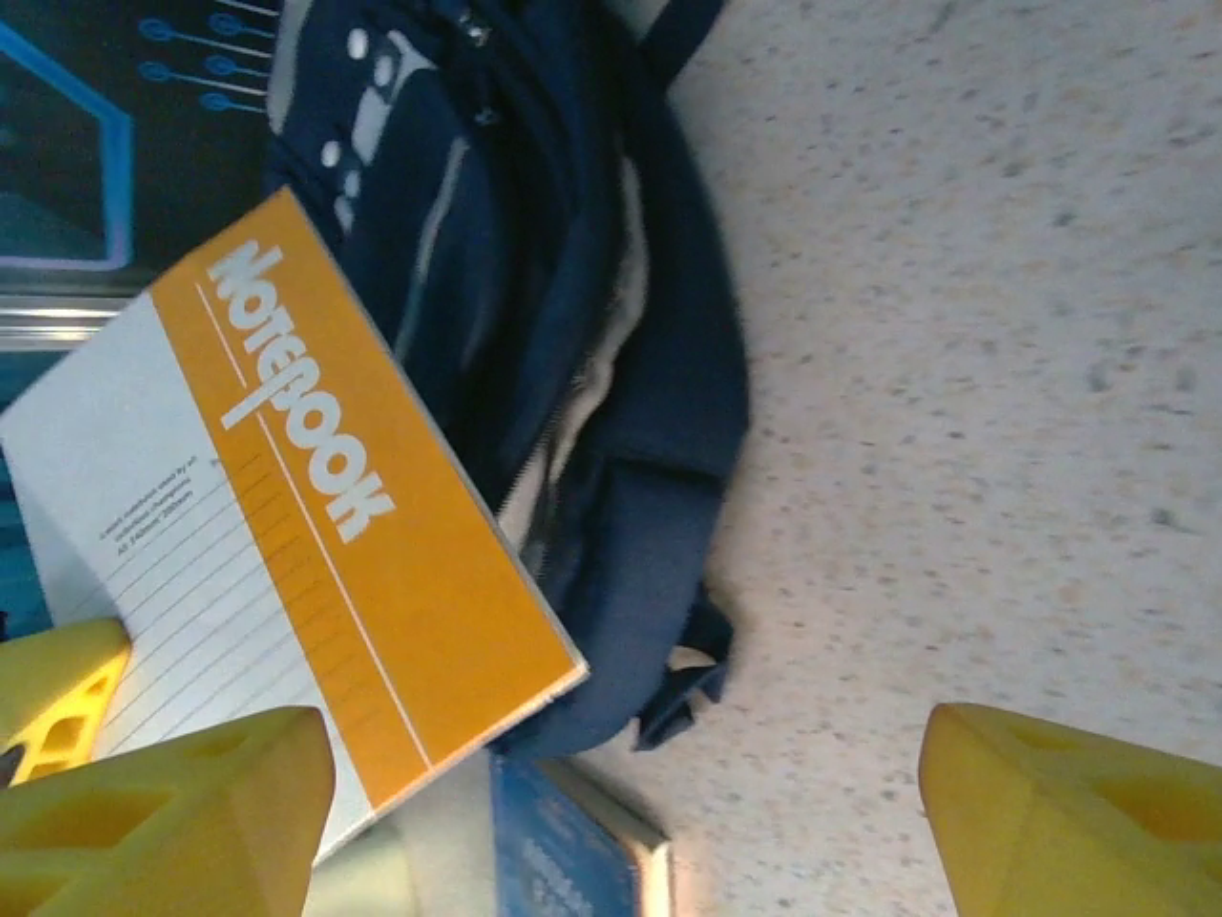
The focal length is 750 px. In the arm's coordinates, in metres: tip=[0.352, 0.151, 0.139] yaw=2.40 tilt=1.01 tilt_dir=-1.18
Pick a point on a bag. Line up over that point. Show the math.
Bag: at (573, 268)
Going straight down, the gripper lands at: (1094, 587)
Error right in the picture ≈ -0.124 m
Error up in the picture ≈ 0.083 m
Picture right, in the arm's axes = (cos(yaw), sin(yaw)) = (cos(2.40), sin(2.40)) = (-0.737, 0.675)
Picture up, in the arm's axes = (-sin(yaw), cos(yaw)) = (-0.675, -0.737)
Move = error right × picture right + error up × picture up = -0.124 × (-0.737, 0.675) + 0.083 × (-0.675, -0.737) = (0.035, -0.145) m
New position = tip + move = (0.352, 0.151) + (0.035, -0.145) = (0.387, 0.006) m
Length of the move = √(0.035² + (-0.145)²) = 0.149 m
Already lined up (within 0.02 m)? 0.149 ≥ 0.02, so no
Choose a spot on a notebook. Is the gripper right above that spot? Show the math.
Notebook: at (325, 516)
Going straight down, the gripper lands at: (1094, 587)
Error right in the picture ≈ -0.140 m
Error up in the picture ≈ 0.011 m
Picture right, in the arm's axes = (cos(yaw), sin(yaw)) = (cos(2.40), sin(2.40)) = (-0.737, 0.675)
Picture up, in the arm's axes = (-sin(yaw), cos(yaw)) = (-0.675, -0.737)
Move = error right × picture right + error up × picture up = -0.140 × (-0.737, 0.675) + 0.011 × (-0.675, -0.737) = (0.096, -0.103) m
New position = tip + move = (0.352, 0.151) + (0.096, -0.103) = (0.448, 0.048) m
Length of the move = √(0.096² + (-0.103)²) = 0.141 m
Lined up (within 0.02 m)? 0.141 ≥ 0.02, so no
